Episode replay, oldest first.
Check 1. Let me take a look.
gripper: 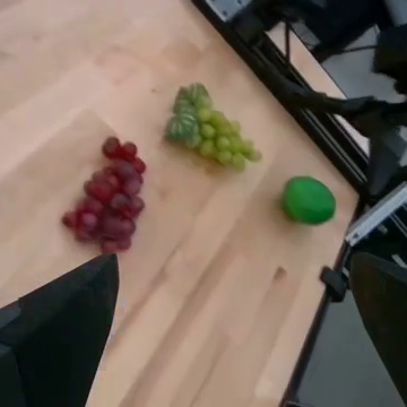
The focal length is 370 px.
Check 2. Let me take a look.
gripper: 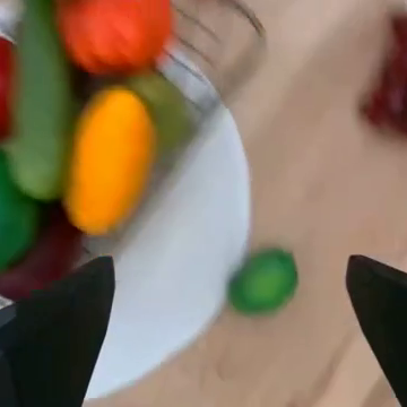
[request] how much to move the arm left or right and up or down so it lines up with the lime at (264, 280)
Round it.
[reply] Right by 2 inches, then down by 4 inches.
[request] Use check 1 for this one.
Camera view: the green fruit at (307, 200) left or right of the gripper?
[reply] Right.
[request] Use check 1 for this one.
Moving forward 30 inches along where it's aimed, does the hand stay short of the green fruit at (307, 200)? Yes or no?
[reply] No.
